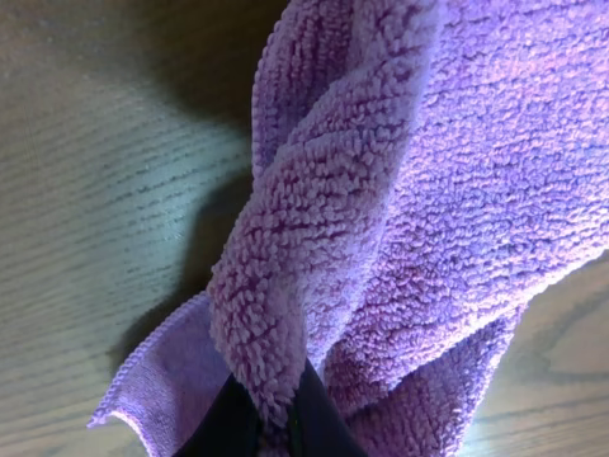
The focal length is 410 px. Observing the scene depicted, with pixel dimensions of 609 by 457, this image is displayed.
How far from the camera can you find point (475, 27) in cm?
10.9

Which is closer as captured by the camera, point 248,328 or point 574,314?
point 248,328

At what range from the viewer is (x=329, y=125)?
9.8 centimetres

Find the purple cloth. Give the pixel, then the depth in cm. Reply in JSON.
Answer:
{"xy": [470, 165], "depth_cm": 12.4}

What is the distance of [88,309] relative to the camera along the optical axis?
0.155 meters

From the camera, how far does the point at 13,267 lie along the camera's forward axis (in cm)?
14.2

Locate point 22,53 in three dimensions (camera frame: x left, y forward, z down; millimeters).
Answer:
(81, 111, -50)

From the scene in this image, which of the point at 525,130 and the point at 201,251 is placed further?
the point at 201,251

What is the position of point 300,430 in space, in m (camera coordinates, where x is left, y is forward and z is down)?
(0.001, 0.061, 0.030)

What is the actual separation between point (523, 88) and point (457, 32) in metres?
0.025

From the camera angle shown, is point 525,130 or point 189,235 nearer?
point 525,130

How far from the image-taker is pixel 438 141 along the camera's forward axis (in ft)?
0.398

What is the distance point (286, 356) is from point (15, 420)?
0.586ft

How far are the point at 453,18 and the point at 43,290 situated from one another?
0.162m

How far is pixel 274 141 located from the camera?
0.109m

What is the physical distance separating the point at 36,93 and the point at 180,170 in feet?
0.158

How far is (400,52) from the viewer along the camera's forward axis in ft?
0.319

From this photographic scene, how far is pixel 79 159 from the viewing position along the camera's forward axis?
0.418ft
